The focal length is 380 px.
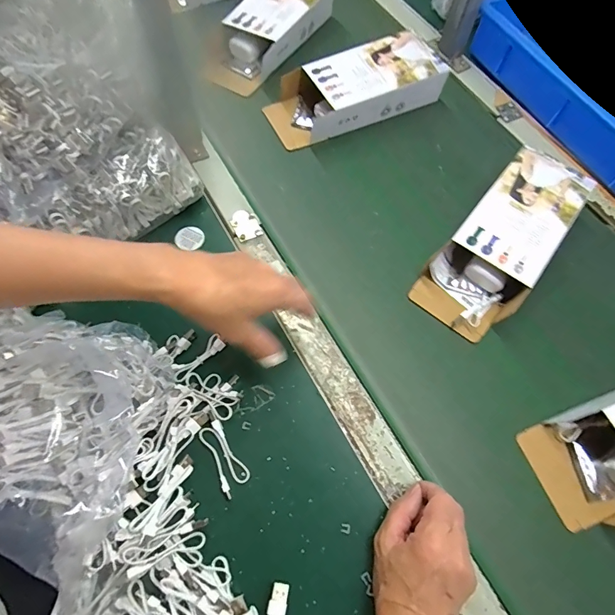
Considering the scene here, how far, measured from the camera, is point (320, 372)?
1.364 feet

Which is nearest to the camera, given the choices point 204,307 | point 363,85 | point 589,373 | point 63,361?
point 204,307

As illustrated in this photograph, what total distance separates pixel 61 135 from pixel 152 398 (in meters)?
0.27

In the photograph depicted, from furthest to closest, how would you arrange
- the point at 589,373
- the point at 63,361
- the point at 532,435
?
the point at 589,373 > the point at 532,435 > the point at 63,361

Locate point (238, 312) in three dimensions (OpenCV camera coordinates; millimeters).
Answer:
(-54, 4, 300)

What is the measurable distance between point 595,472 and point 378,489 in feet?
0.71

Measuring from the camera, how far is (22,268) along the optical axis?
0.823 ft

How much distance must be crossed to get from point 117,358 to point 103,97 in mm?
247

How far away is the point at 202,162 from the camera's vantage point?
526 millimetres

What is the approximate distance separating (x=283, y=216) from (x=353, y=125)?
16.3 centimetres

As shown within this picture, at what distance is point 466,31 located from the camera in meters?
0.59

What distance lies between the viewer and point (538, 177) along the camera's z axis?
46.9 cm

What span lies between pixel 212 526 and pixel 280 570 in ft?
0.23

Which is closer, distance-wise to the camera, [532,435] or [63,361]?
[63,361]

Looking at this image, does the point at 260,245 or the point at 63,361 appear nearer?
the point at 63,361

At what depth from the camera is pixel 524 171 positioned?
0.47 meters

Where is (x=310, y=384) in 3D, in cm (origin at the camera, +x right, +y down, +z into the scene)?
(0.4, 8.1, 40.6)

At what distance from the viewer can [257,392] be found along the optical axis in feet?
1.31

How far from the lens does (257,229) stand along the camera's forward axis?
48.7 centimetres

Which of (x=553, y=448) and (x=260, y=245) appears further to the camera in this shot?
(x=260, y=245)

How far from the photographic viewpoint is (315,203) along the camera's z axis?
1.885 feet

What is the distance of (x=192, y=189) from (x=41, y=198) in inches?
6.07

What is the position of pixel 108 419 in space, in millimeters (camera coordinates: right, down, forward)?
(-183, 103, 355)
